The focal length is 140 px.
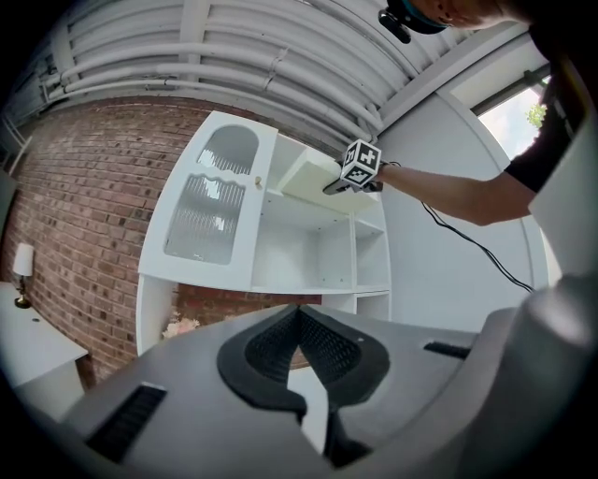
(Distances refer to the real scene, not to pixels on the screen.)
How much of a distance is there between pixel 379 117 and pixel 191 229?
5.436ft

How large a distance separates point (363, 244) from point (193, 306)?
97.5 centimetres

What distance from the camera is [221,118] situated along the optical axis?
0.426 m

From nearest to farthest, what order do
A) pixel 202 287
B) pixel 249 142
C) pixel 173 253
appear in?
1. pixel 173 253
2. pixel 249 142
3. pixel 202 287

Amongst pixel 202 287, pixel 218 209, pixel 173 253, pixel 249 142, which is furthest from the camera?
pixel 202 287

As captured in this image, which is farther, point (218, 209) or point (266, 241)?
point (266, 241)

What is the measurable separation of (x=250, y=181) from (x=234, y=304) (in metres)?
0.543

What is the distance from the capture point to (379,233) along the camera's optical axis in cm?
75.5

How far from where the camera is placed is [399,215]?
980mm

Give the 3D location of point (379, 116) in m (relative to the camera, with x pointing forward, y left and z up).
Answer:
(0.982, -0.773, 1.154)

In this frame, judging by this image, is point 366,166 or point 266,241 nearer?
point 366,166

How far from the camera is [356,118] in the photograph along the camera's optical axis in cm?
122.4

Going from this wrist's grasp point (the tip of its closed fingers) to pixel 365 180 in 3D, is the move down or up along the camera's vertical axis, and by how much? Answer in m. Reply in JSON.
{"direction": "up", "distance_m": 0.202}

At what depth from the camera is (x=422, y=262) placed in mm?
762

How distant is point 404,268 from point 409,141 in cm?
112.4

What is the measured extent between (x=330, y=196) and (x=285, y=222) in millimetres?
277

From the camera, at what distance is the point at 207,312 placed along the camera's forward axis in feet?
1.734

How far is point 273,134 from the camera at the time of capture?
20.12 inches

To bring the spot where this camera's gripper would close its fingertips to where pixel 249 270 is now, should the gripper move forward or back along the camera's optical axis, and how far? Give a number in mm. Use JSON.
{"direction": "forward", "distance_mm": 246}

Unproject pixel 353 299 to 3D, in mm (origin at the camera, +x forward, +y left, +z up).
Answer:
(518, -221, -250)

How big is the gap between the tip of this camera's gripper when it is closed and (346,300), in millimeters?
526

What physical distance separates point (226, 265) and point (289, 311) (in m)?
0.301

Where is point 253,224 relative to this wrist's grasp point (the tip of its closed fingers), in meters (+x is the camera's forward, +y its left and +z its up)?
(0.283, 0.137, 0.092)

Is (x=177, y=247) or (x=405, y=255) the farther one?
(x=405, y=255)

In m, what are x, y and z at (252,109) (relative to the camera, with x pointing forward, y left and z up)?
(0.932, 0.392, 1.098)

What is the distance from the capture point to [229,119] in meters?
0.440

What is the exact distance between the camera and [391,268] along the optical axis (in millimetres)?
967
